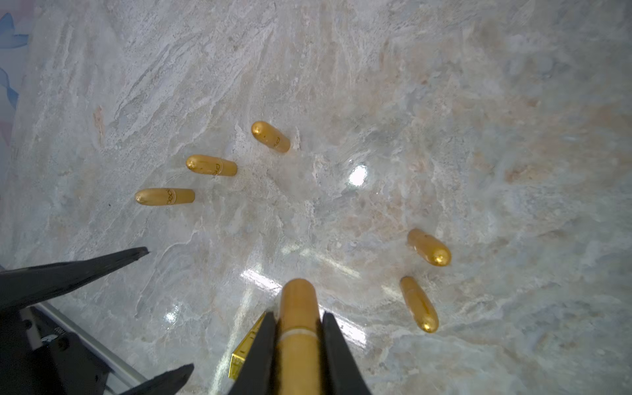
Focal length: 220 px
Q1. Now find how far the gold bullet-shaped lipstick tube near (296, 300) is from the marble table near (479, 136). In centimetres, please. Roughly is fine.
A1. 24 cm

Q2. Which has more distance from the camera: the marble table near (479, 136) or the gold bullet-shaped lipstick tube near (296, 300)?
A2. the marble table

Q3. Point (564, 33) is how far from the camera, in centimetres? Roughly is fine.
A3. 20 cm

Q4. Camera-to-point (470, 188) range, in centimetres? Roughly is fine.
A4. 22 cm

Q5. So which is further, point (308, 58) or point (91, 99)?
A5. point (91, 99)

